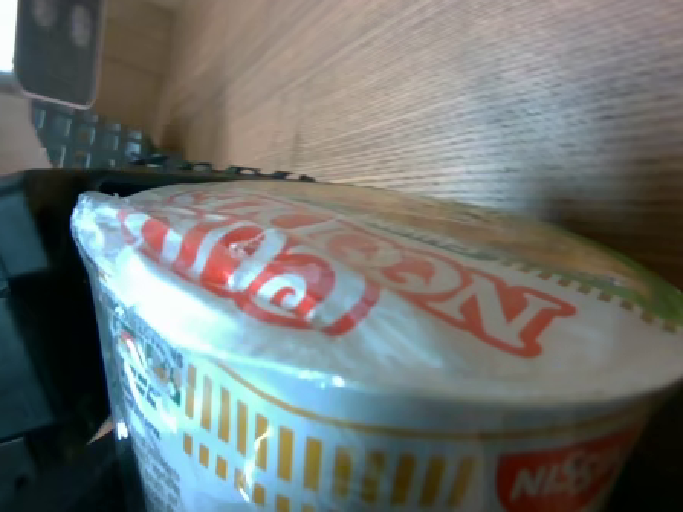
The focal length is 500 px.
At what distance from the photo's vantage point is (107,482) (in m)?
0.071

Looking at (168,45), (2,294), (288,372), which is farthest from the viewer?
(168,45)

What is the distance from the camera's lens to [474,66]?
16.7 cm

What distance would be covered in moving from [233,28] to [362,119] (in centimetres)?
31.5

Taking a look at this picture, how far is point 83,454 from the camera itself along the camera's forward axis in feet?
0.240

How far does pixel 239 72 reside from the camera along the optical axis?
42.6 centimetres

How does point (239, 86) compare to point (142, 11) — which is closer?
point (239, 86)

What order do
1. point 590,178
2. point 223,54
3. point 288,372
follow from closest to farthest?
point 288,372
point 590,178
point 223,54

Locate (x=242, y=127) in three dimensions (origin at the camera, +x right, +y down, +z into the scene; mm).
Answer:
(-77, -100, 389)

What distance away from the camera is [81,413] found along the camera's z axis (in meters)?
0.105

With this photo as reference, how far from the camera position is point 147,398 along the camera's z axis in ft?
0.214

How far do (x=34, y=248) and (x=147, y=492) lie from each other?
2.04 inches

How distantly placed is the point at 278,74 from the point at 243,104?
6.6 centimetres

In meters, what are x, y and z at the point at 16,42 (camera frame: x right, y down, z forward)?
(-0.072, -0.047, 0.111)

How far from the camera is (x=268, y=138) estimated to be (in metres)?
0.335

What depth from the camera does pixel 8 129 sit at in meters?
0.125

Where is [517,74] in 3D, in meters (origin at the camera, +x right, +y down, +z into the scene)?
(0.054, -0.056, 0.149)

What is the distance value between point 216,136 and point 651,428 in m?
0.423

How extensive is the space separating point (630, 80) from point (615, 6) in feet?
0.075

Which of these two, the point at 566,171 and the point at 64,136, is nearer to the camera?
the point at 566,171

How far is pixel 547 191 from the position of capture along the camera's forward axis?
0.133 m
